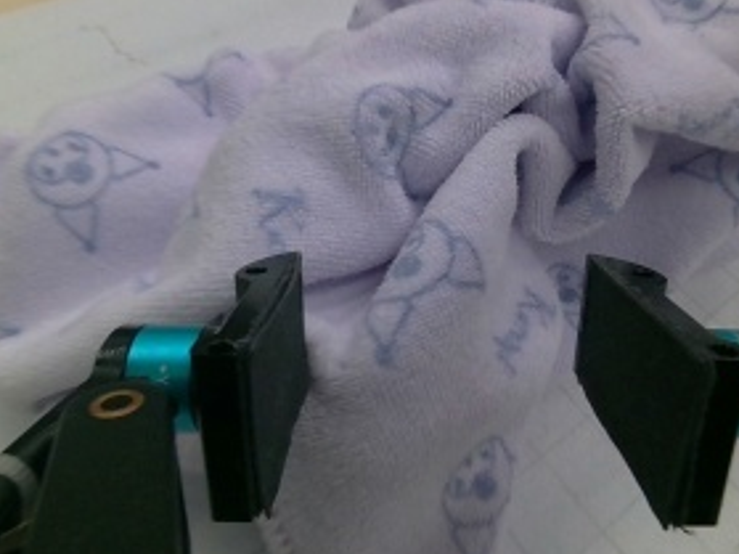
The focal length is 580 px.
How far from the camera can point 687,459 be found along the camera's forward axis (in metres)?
0.072

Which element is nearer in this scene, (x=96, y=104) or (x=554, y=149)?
(x=554, y=149)

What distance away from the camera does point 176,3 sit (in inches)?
10.70

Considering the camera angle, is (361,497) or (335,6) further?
(335,6)

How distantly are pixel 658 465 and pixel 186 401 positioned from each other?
0.065 metres

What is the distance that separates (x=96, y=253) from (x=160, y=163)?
0.091 feet

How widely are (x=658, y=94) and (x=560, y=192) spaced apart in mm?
28

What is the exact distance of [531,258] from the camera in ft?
0.450

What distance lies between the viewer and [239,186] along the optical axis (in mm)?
116

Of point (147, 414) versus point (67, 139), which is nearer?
point (147, 414)

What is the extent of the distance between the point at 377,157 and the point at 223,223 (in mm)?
33

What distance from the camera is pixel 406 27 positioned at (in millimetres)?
127

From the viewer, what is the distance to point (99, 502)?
0.180 ft

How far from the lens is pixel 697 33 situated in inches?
5.34

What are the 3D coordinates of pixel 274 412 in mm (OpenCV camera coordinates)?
(-13, 18, 77)

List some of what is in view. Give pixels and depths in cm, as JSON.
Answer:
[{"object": "towel", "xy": [462, 152], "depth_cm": 12.0}]

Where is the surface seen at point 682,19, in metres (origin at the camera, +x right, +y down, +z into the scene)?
(0.078, -0.064, 0.139)

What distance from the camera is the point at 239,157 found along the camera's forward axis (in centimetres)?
11.8
